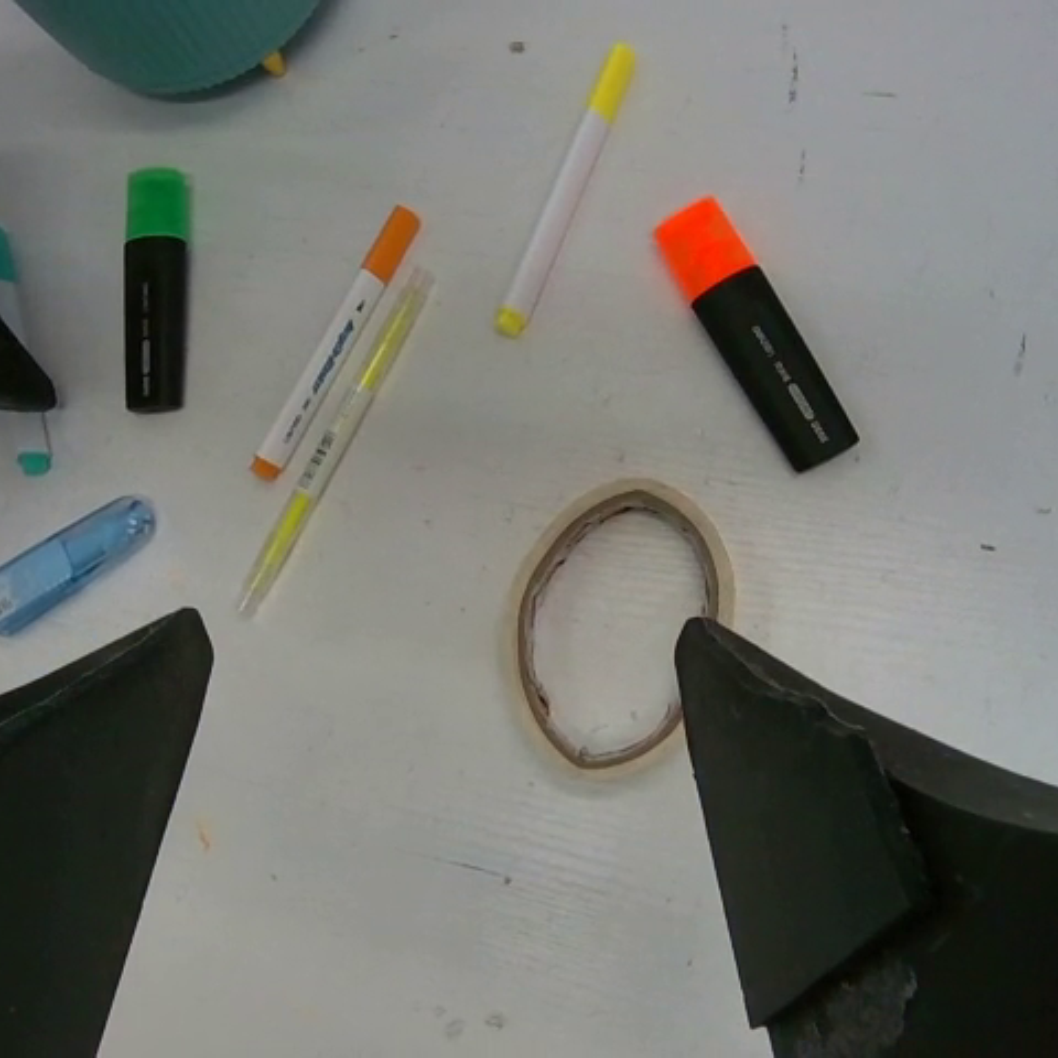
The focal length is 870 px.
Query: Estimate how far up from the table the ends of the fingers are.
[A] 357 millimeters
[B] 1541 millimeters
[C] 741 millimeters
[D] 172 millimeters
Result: [D] 172 millimeters
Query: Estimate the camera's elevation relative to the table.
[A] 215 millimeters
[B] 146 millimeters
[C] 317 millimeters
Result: [C] 317 millimeters
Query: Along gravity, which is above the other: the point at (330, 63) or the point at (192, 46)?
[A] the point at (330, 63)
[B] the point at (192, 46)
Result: [B] the point at (192, 46)
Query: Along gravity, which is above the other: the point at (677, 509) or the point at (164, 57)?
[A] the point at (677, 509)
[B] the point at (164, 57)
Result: [B] the point at (164, 57)
